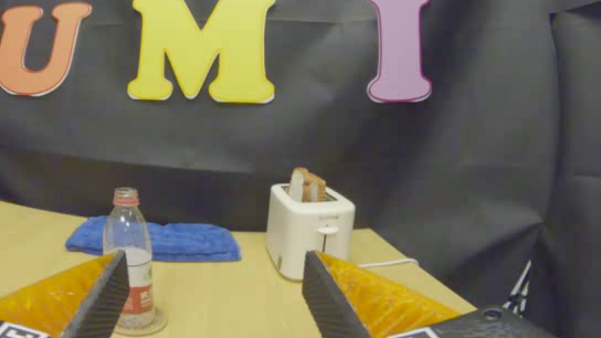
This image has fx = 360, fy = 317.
Estimate the distance from the camera to the spot at <276, 265>. (Unit: meters) Number only. Answer: 0.667
depth of the spot at <129, 239>
(Unit: meters) Number only. Answer: 0.361
the thin round coaster near <153, 328> or the spot at <292, 9> nearer to camera Answer: thin round coaster near <153, 328>
How far is the spot at <306, 201> from where the picture was taken, in meters? Number only. Answer: 0.682
Any idea how far the thin round coaster near <153, 328> is from the spot at <306, 201>, in meters? Number only. Answer: 0.384
What is the depth value of the spot at <140, 135>, in meters? Number only. Answer: 0.773
